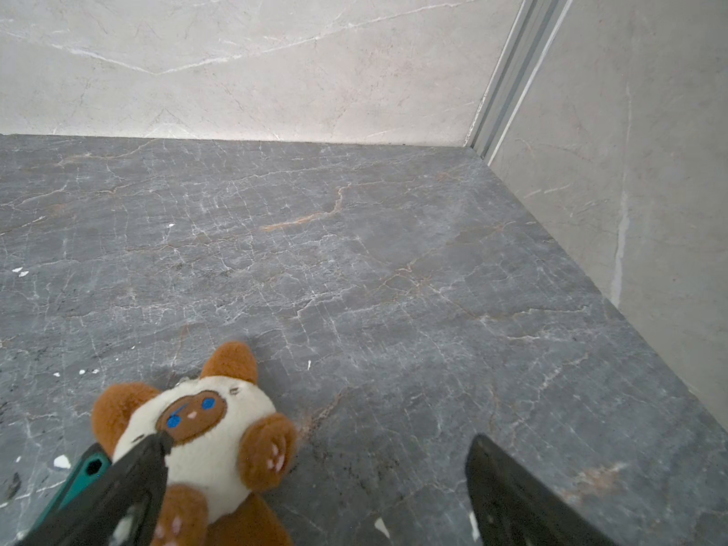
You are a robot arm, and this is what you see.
### Is the gap between the fingertips and the brown-and-cream plush toy seen at (235,440) smaller than 4 inches?
yes

